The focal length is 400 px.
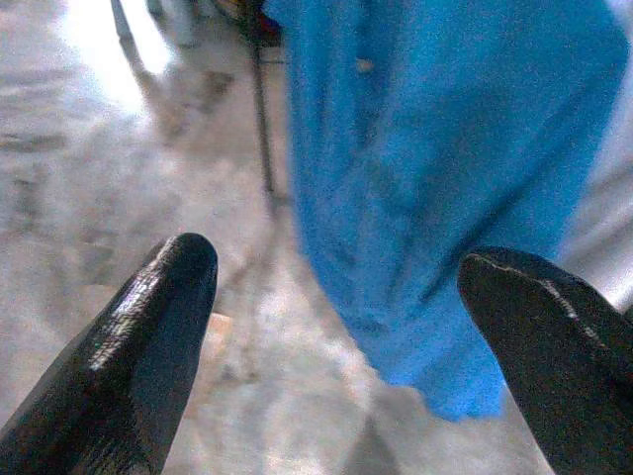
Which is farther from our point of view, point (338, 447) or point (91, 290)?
point (91, 290)

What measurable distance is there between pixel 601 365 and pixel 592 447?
12mm

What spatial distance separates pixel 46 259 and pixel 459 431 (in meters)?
0.892

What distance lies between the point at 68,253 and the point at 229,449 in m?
0.550

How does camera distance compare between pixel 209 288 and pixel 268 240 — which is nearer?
pixel 209 288

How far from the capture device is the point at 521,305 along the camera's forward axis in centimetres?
7.9

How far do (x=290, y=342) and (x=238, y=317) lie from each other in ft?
0.383

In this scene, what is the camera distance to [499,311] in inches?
3.40

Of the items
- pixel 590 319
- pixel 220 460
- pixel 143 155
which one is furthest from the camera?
pixel 143 155

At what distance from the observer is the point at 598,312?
0.066 meters

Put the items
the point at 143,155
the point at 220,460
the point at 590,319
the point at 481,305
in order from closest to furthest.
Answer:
the point at 590,319
the point at 481,305
the point at 220,460
the point at 143,155

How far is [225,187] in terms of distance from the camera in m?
0.996

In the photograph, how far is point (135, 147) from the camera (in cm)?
107.2

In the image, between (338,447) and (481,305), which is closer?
(481,305)

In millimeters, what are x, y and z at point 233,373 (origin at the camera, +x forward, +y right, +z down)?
(732, -154, 248)

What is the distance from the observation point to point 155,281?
7.4 cm

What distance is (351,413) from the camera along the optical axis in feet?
2.286

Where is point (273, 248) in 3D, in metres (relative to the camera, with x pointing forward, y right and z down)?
(0.897, -0.100, 0.025)

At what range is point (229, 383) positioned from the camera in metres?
0.722

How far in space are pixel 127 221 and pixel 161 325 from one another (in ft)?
3.125

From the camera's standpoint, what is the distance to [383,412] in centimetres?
70.0

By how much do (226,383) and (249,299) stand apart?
0.171m

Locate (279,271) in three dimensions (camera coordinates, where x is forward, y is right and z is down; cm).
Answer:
(86.4, -8.4, 7.3)
